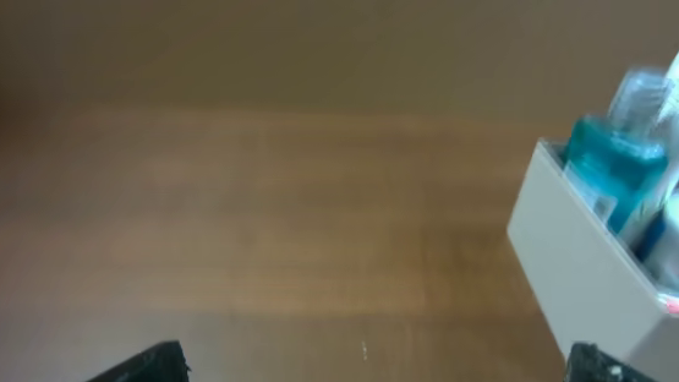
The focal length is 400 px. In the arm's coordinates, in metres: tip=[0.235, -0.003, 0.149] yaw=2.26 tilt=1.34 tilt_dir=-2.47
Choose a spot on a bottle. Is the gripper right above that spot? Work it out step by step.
Bottle: at (613, 153)
Spot straight below the gripper: below the image
Gap right in the image ~ 0.179 m
Gap up in the image ~ 0.203 m
Image right, in the arm's axes = (cos(yaw), sin(yaw)) = (cos(2.26), sin(2.26)) = (-0.636, 0.772)
Image up, in the arm's axes = (-sin(yaw), cos(yaw)) = (-0.772, -0.636)
Move = gap right * image right + gap up * image up = 0.179 * (-0.636, 0.772) + 0.203 * (-0.772, -0.636) = (-0.271, 0.009) m
Goal = tip + move = (0.235, -0.003) + (-0.271, 0.009) = (-0.036, 0.006) m
Length of the move = sqrt((-0.271)**2 + 0.009**2) = 0.271 m
Lined up (within 0.02 m)? 0.271 >= 0.02, so no
